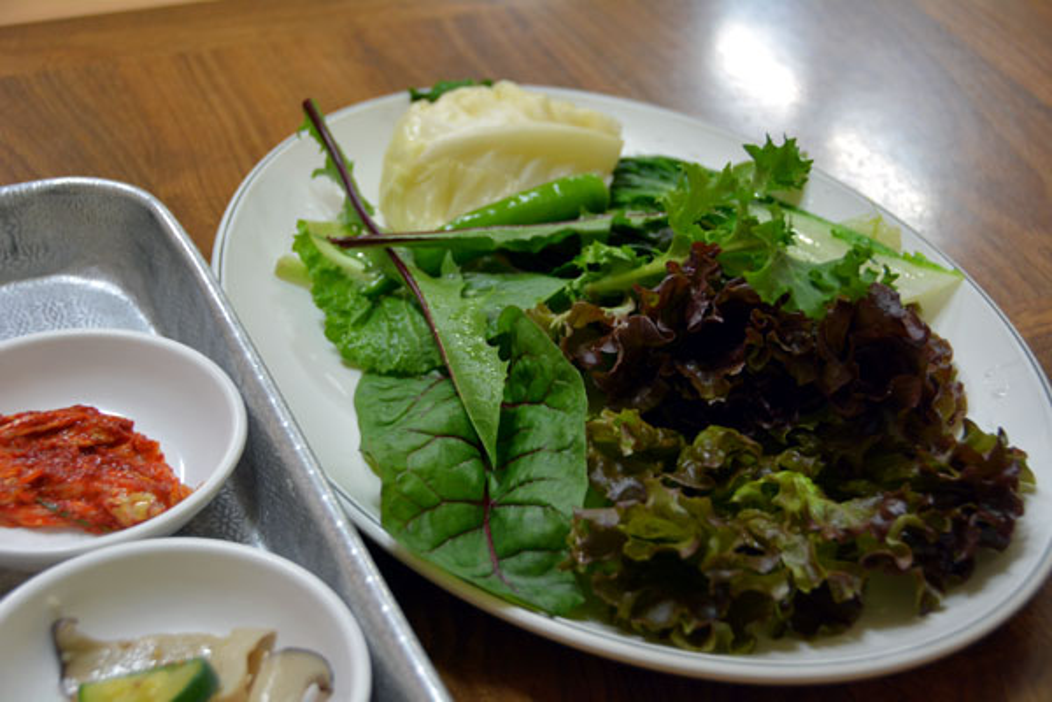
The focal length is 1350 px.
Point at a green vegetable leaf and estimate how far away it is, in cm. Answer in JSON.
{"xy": [476, 490], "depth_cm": 46.6}
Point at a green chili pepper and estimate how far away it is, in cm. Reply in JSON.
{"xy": [540, 204], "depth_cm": 61.4}
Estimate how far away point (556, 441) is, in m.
0.47
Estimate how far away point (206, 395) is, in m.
0.47
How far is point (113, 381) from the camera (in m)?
0.49
